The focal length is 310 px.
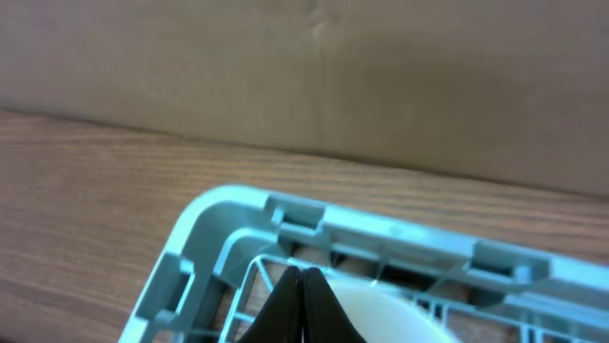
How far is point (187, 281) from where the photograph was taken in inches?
6.19

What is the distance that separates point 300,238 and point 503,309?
11.8 centimetres

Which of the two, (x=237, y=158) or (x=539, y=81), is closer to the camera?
(x=539, y=81)

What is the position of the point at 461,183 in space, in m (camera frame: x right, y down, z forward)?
(0.129, 0.011, 0.249)

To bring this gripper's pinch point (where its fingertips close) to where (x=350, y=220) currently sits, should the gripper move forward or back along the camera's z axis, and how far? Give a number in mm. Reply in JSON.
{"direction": "forward", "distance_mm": 47}

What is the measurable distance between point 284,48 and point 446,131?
4.86 inches

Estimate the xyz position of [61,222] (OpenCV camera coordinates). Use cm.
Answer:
(-21.9, 4.8, 27.9)

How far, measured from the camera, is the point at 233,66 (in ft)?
0.69

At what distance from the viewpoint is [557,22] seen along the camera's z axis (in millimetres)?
136

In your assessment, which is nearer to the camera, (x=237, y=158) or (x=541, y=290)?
(x=541, y=290)

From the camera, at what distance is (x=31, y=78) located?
290mm

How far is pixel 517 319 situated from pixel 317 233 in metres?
0.13

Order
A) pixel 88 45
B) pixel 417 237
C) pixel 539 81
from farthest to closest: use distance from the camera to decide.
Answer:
1. pixel 88 45
2. pixel 539 81
3. pixel 417 237

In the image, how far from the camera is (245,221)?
173mm

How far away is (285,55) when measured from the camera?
190 mm

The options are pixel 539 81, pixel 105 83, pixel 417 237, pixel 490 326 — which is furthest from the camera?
pixel 105 83

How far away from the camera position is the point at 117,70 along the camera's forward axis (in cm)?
24.5

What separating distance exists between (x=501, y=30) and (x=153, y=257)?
0.28 m

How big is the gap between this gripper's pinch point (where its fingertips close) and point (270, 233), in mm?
89

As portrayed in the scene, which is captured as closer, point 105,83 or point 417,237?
point 417,237

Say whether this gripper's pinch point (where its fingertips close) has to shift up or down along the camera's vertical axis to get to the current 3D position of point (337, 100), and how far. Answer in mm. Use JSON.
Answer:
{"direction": "up", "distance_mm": 82}

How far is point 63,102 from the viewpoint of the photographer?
0.31 meters

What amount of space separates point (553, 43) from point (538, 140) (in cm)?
7.7

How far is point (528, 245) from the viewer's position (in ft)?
0.72

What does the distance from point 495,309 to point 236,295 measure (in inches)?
6.27

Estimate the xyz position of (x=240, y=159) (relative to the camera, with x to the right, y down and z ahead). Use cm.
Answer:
(-5.8, -1.0, 29.0)

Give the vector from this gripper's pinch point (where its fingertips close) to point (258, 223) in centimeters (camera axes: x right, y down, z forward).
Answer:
(-2.4, -0.5, 7.8)
